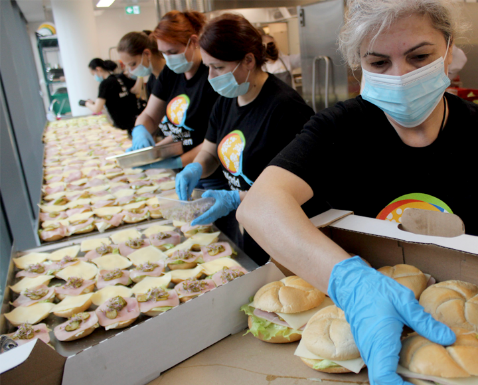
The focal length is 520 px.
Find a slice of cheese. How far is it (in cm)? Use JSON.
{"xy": [345, 364], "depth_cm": 72.8}
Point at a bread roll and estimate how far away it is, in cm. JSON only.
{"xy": [288, 296], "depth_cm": 82.2}
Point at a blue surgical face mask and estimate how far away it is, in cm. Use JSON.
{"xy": [408, 92], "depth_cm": 87.4}
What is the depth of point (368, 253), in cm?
89.0
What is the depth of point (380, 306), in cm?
68.0
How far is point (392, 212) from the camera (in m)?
0.947
